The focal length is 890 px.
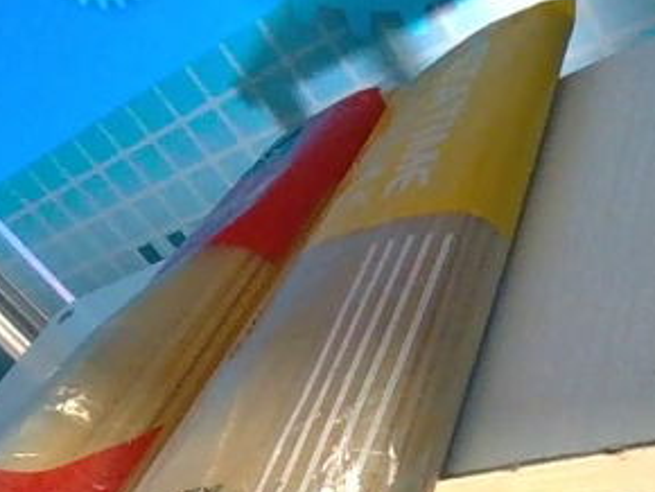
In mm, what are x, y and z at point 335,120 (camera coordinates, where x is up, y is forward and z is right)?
(52, 386, 4)

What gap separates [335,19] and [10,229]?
1.439 feet

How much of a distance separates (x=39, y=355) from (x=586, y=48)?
0.344 metres

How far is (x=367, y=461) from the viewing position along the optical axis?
0.598ft

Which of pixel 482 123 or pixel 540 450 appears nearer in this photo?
pixel 540 450

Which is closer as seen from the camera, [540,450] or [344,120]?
[540,450]

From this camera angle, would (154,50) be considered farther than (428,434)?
Yes

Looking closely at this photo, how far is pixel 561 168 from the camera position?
0.280 meters

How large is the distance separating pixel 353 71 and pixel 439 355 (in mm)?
383

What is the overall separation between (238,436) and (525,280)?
0.291 ft

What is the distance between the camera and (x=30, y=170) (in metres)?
0.777

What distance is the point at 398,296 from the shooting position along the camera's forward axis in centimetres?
22.6

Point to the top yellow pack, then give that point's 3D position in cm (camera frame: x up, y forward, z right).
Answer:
[346,405], at (-3.6, 19.9, 0.4)

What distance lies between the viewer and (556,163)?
285 mm

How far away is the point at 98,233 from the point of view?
79.2cm

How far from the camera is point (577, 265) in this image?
9.08 inches

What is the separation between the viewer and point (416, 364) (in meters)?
0.205

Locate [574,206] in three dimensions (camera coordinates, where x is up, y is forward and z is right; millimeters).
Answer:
(11, 256, 71)
